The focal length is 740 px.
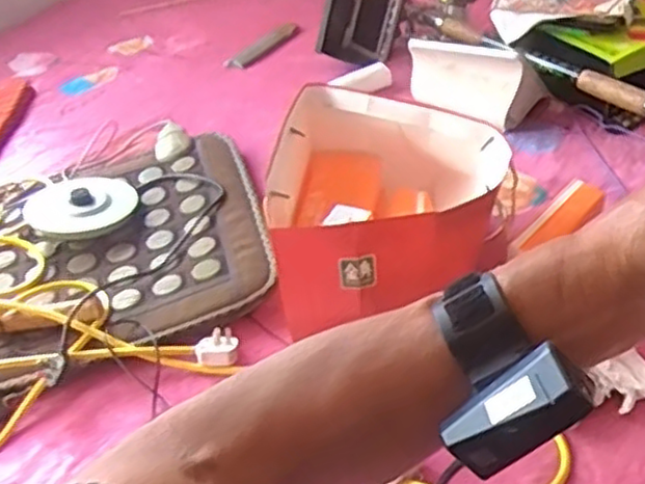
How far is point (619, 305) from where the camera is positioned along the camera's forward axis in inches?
13.28

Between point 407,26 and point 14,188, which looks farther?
point 407,26

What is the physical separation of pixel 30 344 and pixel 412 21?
3.025 feet

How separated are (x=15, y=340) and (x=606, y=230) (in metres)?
0.824

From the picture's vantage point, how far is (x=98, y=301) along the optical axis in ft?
3.155

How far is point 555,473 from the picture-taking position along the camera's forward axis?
2.392 ft

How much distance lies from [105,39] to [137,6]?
10.9 centimetres

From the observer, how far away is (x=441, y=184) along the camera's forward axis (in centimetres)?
98.2

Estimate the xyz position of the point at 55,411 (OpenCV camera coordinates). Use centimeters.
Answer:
(-30.9, 19.8, 89.9)

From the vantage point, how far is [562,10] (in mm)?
1209

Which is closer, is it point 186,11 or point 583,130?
point 583,130

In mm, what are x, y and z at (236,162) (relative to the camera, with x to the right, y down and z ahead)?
(-133, -124, 1181)

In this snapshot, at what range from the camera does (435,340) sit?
0.357m

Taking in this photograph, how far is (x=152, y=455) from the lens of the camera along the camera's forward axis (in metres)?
0.364

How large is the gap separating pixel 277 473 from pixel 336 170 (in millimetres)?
649

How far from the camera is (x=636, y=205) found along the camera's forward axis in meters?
0.323

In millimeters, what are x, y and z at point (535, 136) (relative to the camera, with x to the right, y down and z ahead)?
(348, -173, 1187)

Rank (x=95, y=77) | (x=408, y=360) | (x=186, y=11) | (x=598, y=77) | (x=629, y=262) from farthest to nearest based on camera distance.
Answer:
(x=186, y=11) → (x=95, y=77) → (x=598, y=77) → (x=408, y=360) → (x=629, y=262)

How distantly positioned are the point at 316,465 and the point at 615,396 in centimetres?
51.0

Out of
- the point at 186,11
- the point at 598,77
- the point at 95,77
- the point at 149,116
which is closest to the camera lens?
the point at 598,77

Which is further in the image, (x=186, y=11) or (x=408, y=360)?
(x=186, y=11)

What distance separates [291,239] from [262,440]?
1.374 feet

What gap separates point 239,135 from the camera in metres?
1.314
